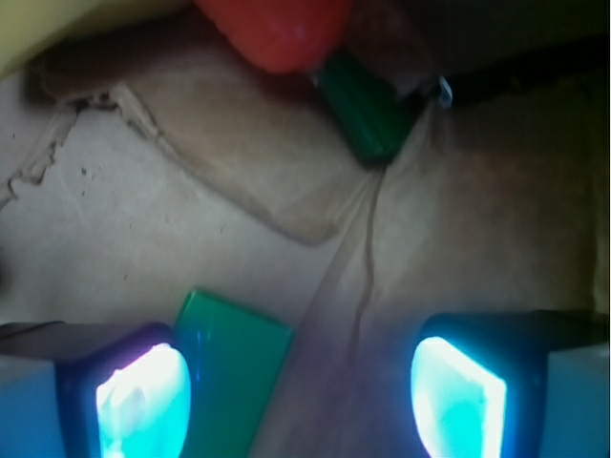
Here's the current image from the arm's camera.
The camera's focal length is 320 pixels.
the spot at pixel (173,78) depth (millimetres) ... 88
the spot at pixel (204,68) depth (millimetres) ... 91
the spot at pixel (177,228) to the spot at pixel (425,298) dist (millimetres) ... 79
line length the spot at pixel (200,262) to the spot at pixel (173,78) (millimetres) ... 54
camera-to-spot at pixel (44,244) distance (millimetres) ... 80
camera-to-spot at pixel (177,228) distance (millimetres) ... 89
